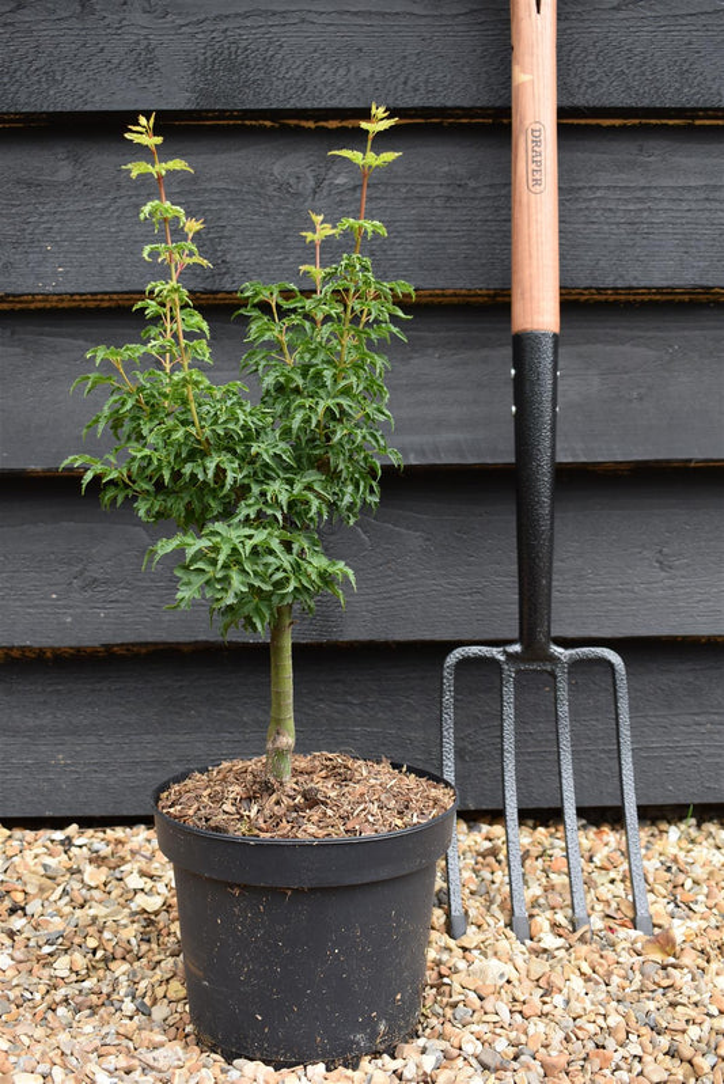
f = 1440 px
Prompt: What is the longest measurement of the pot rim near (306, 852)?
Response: Approximately 25 cm

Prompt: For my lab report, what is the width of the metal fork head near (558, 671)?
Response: Approximately 20 cm

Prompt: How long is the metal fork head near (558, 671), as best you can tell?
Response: Approximately 31 cm

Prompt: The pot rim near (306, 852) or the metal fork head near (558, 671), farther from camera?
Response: The metal fork head

